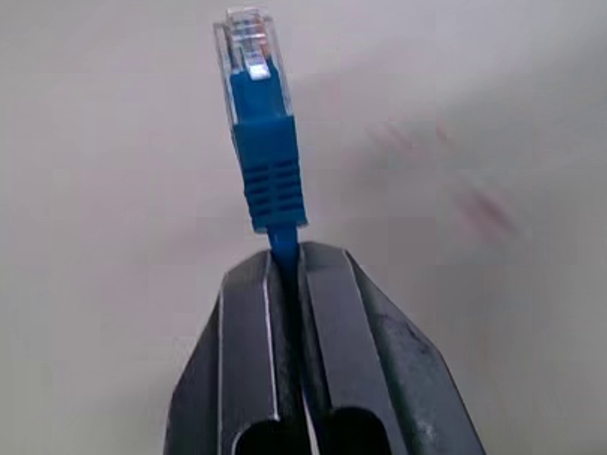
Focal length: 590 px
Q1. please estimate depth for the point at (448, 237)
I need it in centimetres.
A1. 15.2 centimetres.

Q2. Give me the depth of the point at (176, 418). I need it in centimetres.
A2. 6.6 centimetres.

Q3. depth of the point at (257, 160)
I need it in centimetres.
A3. 9.2 centimetres.

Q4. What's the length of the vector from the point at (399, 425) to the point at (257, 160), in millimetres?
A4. 46 millimetres.

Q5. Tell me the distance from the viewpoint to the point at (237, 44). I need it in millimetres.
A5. 98 millimetres.

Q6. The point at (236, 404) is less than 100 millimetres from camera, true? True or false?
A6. True.

